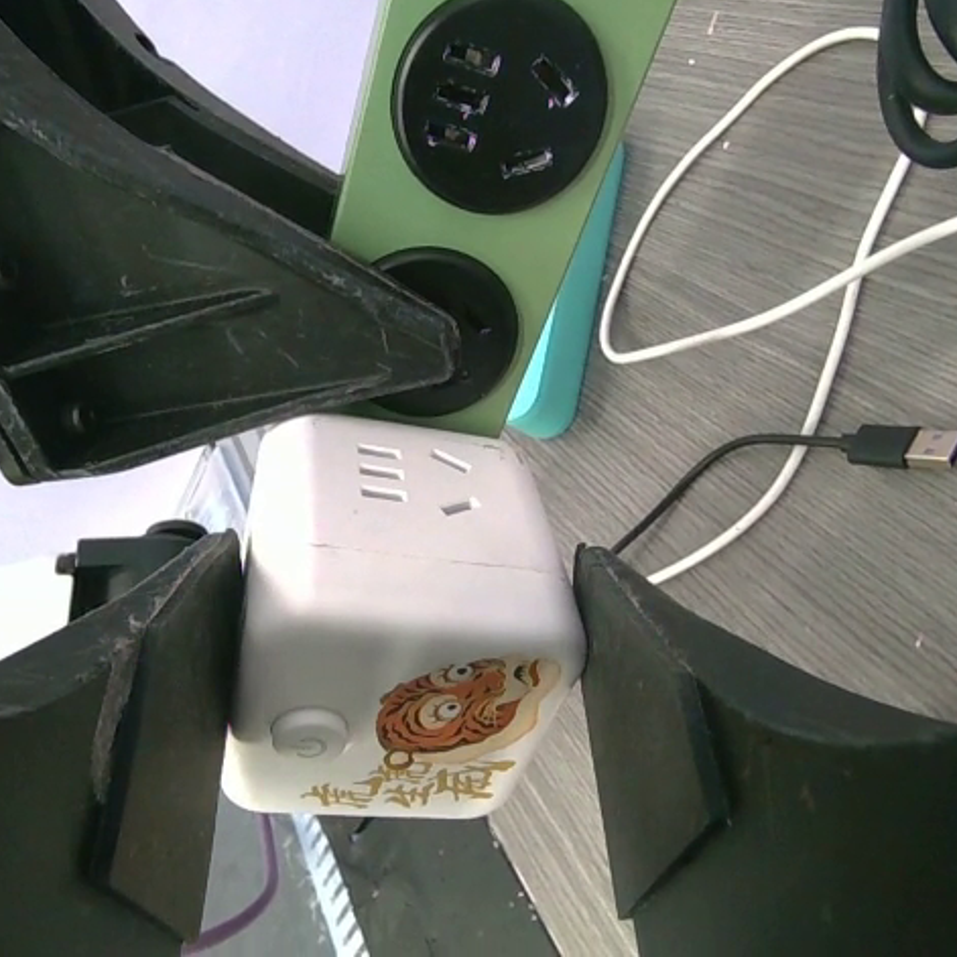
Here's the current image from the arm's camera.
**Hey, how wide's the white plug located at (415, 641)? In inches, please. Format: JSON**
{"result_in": 2.1}

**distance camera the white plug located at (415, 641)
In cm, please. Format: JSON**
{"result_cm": 12.1}

